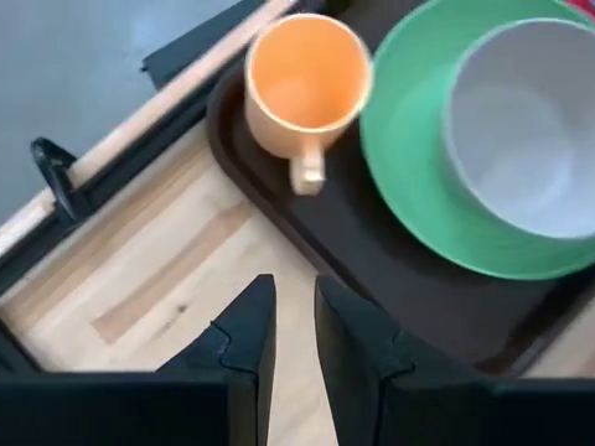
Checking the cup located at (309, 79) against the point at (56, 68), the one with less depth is the cup located at (309, 79).
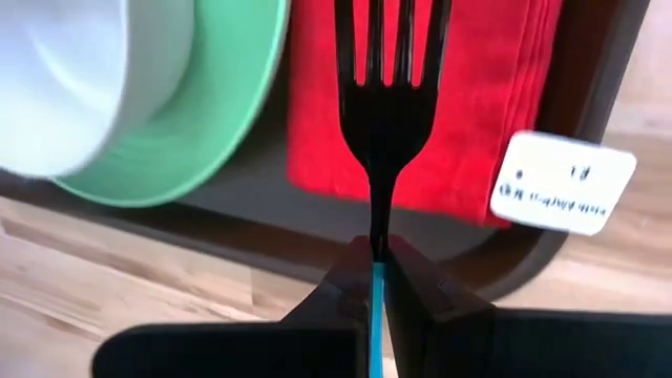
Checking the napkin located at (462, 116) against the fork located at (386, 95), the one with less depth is the fork.
